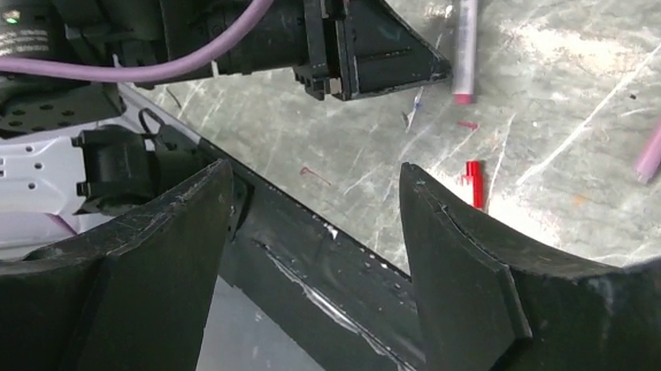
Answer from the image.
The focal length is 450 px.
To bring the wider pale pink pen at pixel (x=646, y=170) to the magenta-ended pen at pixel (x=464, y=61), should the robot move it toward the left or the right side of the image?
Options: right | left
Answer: left
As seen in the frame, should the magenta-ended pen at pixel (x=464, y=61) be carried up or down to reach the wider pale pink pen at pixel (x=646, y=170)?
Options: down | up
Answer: down
